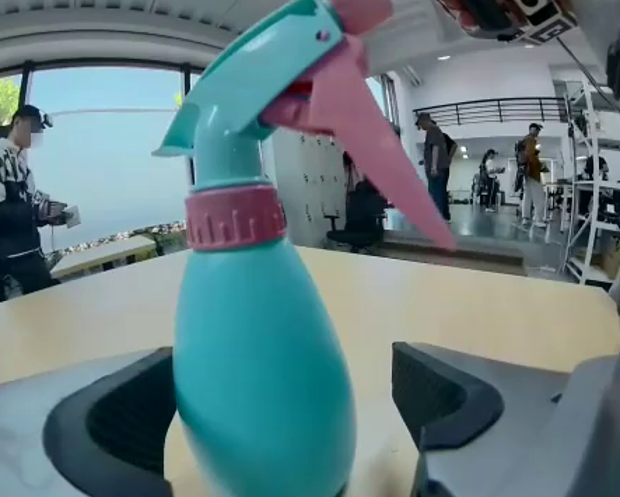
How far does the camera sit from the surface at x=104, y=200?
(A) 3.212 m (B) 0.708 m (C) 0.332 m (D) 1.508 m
(D) 1.508 m
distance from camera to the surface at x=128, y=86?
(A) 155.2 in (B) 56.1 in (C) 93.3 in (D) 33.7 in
(B) 56.1 in
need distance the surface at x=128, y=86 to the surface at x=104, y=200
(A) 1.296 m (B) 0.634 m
(A) 1.296 m
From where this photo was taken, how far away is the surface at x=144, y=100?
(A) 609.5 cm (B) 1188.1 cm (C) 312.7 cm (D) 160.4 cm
(D) 160.4 cm
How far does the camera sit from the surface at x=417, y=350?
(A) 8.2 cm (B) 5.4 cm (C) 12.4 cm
(C) 12.4 cm
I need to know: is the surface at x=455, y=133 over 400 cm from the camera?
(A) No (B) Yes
(B) Yes
